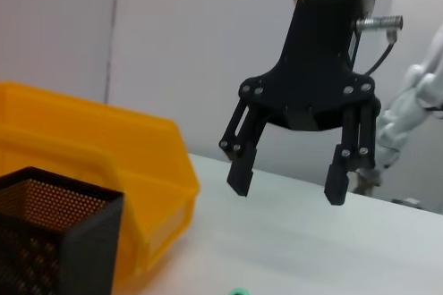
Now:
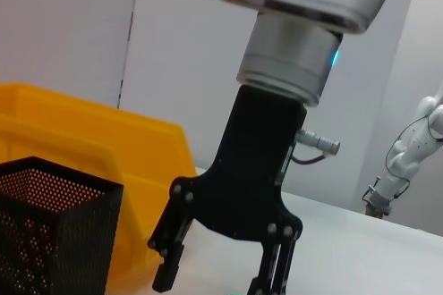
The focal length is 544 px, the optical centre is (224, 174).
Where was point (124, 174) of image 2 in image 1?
[121, 172]
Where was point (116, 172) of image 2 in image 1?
[115, 178]
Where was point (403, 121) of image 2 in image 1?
[390, 90]
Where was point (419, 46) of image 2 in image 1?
[404, 14]
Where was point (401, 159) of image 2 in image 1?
[390, 130]
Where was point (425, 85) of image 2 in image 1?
[412, 53]
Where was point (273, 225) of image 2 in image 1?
moved
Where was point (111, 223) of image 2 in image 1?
[114, 232]
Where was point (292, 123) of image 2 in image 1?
moved
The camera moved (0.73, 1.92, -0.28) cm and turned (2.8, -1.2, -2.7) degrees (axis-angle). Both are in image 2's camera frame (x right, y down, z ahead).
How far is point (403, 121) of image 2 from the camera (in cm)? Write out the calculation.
Match in image 1: (390, 90)
Lens distortion: small
With the camera's turn undone = (390, 90) rotated by (-2.8, 1.2, 2.7) degrees = (405, 125)
Disparity in y = 125 - 121 = 4 px, too small to triangulate
Depth ~ 236.8 cm
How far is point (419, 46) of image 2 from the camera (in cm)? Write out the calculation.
Match in image 1: (404, 14)
Lens distortion: small
With the camera's turn undone = (404, 14) rotated by (-2.8, 1.2, 2.7) degrees = (421, 50)
Disparity in y = 50 - 46 = 4 px, too small to triangulate
Depth ~ 228.9 cm
